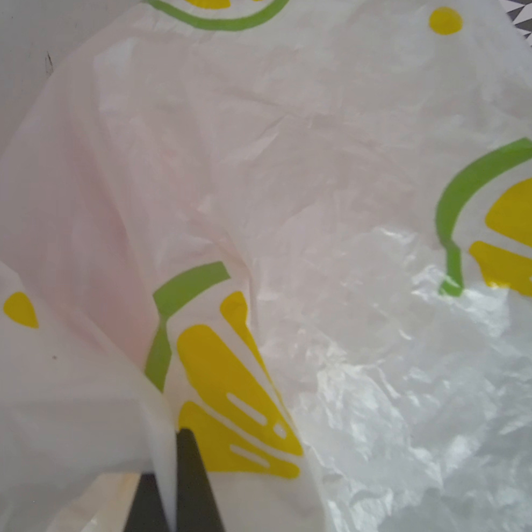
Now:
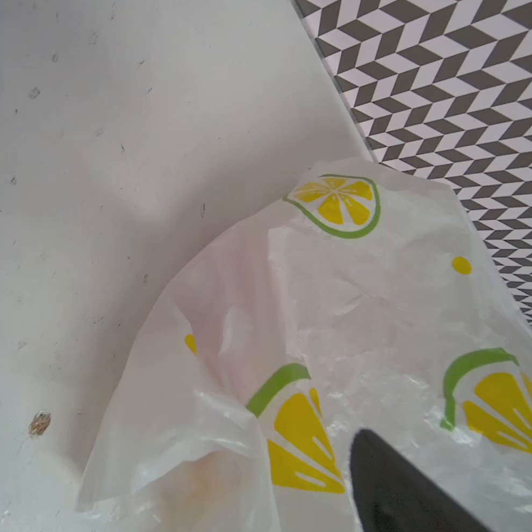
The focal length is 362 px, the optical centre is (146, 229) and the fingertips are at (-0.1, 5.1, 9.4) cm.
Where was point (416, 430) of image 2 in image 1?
[404, 312]
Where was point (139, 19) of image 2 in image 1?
out of view
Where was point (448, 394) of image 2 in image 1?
[447, 239]
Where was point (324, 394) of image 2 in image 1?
[251, 298]
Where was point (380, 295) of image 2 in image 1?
[315, 110]
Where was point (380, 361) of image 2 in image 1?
[331, 219]
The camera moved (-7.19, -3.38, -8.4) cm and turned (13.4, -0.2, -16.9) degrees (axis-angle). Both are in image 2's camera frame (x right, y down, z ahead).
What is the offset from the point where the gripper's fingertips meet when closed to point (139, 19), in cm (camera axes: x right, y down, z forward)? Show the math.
Same point in image 1: out of view, so can't triangulate
Depth ≈ 24.4 cm
Right of the camera ≈ -0.5 cm
Down from the camera ≈ -13.3 cm
From the fingertips = (right, down, depth) - fingertips = (-0.5, -13.3, 24.4) - (-0.1, 5.1, 9.4) = (-0.4, -18.4, 15.0) cm
Is that point where the fingertips would close? no
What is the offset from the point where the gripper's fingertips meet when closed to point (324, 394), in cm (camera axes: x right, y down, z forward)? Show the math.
Same point in image 1: (251, 298)
Lens distortion: small
Corrected for the turn = (251, 298) rotated by (-13.4, 0.2, 16.9) degrees = (222, 422)
Disparity in x = 222 - 324 = -102 px
Pixels from centre = 222 - 146 = 76 px
Depth = (focal length · move right - pixels from centre · move ahead) / disparity = (362 · (-7.19) - 76 · (-8.4)) / (-102) = (-2602.78 - (-638.4)) / (-102) = -1964.38 / (-102) = 19.3 cm
Right of the camera ≈ 9.4 cm
Down from the camera ≈ 8.1 cm
From the fingertips = (right, down, depth) - fingertips = (9.4, 8.1, 19.3) - (-0.1, 5.1, 9.4) = (9.5, 3.0, 9.9) cm
Is that point where the fingertips would close? no
